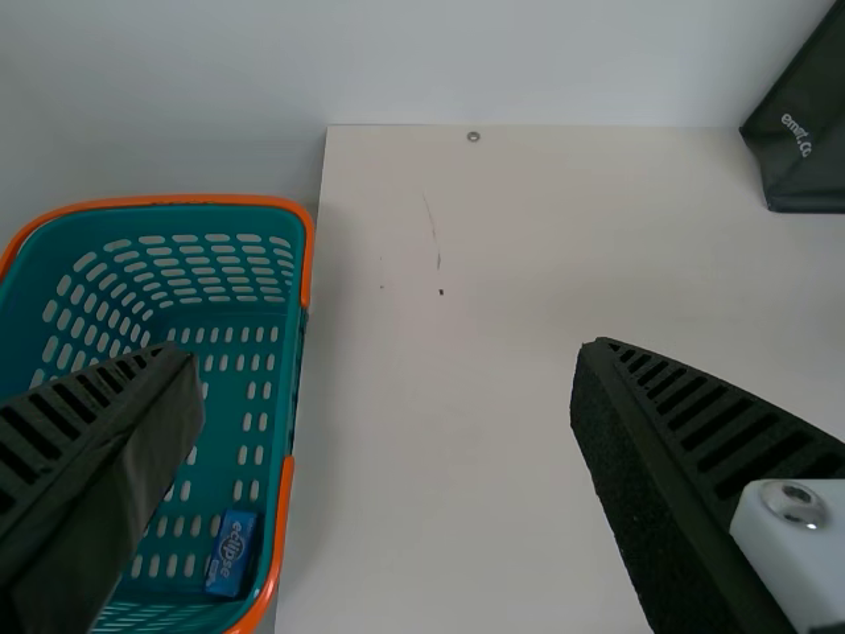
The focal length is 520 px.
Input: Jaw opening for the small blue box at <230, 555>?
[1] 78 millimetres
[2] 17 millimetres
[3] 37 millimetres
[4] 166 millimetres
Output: [3] 37 millimetres
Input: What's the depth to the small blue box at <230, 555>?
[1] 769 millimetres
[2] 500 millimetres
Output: [2] 500 millimetres
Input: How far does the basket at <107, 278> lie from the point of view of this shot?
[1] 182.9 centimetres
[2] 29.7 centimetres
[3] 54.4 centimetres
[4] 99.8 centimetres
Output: [3] 54.4 centimetres
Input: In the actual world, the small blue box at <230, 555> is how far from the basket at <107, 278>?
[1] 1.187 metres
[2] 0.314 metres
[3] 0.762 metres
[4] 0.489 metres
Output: [2] 0.314 metres
